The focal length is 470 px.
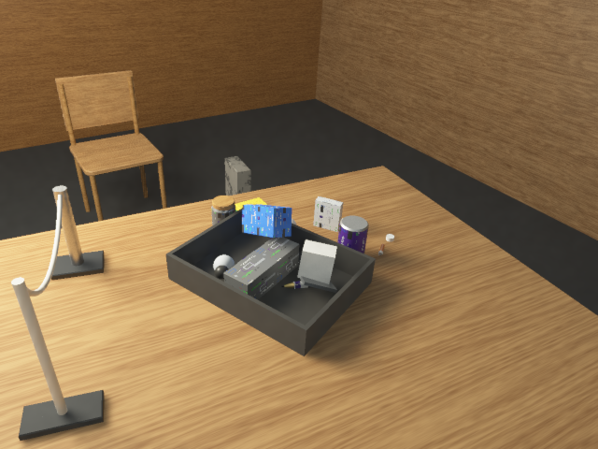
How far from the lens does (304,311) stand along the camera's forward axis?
107.8cm

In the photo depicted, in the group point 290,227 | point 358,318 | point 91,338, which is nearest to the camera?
point 91,338

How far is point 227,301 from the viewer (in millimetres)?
1048

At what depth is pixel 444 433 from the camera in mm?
842

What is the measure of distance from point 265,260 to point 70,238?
0.46 meters

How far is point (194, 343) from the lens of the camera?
3.232 ft

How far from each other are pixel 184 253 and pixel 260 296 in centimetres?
21.8

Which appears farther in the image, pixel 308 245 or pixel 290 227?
pixel 290 227

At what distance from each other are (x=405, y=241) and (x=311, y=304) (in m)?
0.39

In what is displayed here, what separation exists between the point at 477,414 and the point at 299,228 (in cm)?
59.5

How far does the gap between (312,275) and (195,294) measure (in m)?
0.28

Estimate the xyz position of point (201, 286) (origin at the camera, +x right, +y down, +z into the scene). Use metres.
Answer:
(-0.224, 0.142, 1.083)

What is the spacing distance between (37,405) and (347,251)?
717mm

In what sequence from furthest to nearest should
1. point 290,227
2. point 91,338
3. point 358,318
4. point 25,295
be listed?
point 290,227, point 358,318, point 91,338, point 25,295

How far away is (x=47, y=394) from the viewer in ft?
2.84

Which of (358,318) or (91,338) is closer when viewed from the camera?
(91,338)

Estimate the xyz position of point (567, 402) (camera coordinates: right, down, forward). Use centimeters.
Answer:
(51.8, 34.3, 91.3)

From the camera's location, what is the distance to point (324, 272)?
1.09 meters

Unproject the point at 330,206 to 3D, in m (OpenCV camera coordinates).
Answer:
(0.088, -0.051, 1.332)

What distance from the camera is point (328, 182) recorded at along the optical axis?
1.62 metres

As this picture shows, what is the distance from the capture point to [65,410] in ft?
2.67

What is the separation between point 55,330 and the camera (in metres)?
0.99
